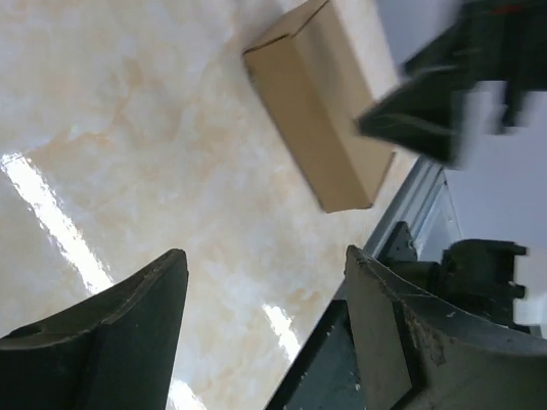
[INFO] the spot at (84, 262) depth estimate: 22.5cm
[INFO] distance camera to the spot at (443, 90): 22.9cm
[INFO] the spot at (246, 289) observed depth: 32.6cm
